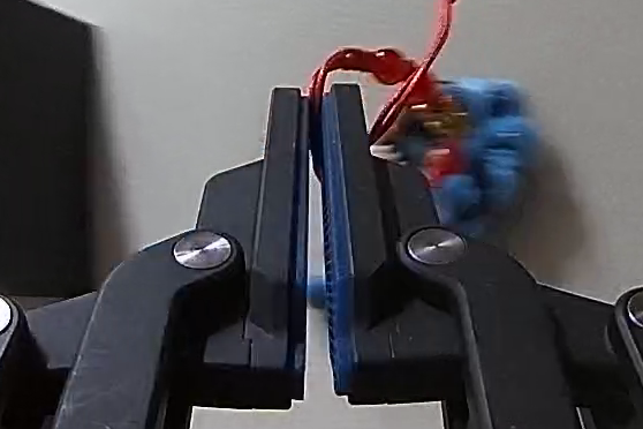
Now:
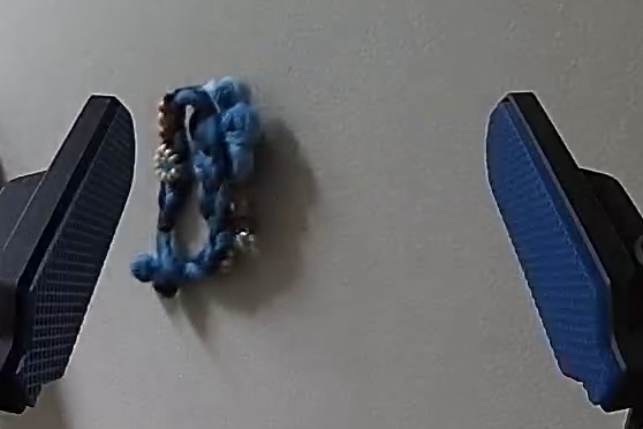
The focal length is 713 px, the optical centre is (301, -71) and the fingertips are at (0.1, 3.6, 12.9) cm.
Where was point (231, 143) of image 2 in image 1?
[498, 164]
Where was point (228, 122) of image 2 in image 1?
[499, 138]
